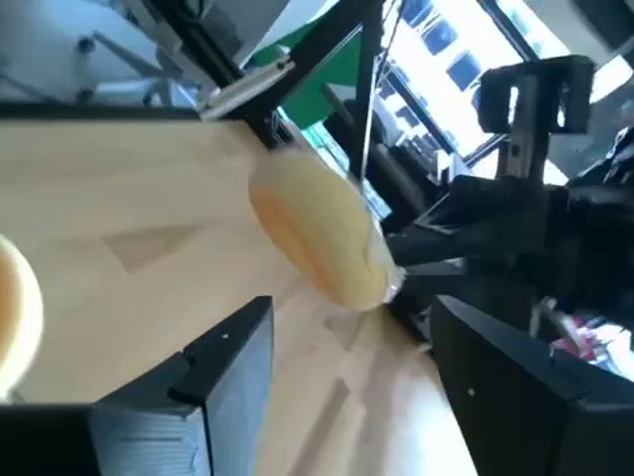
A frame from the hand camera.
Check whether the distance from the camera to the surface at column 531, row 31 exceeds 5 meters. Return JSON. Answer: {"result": false}
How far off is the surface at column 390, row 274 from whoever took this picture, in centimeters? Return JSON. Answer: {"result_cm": 17.2}
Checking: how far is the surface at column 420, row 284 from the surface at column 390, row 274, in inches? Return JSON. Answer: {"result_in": 1.8}
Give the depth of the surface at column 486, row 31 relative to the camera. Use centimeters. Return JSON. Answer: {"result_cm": 289.2}
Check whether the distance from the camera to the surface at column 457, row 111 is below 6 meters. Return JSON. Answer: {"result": true}
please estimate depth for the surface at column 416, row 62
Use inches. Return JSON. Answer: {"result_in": 121.5}
